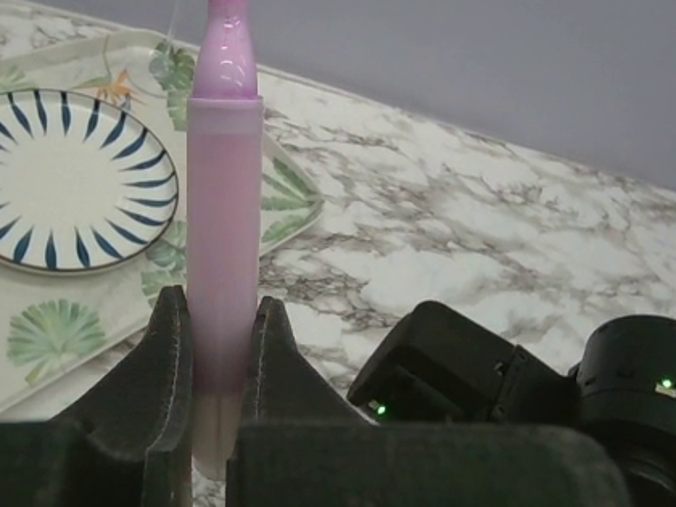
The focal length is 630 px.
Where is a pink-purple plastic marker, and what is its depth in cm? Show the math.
Position in the image: (224, 105)
Opposite edges: (187, 216), (259, 216)
Size in the image = 259 - 187 = 72 px
Physical size ≈ 1.4 cm
Depth = focal length · physical size / size in the image = 630 · 1.4 / 72 = 12.2 cm
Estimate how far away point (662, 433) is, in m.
0.224
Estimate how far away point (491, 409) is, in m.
0.281
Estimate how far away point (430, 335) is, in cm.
29.7
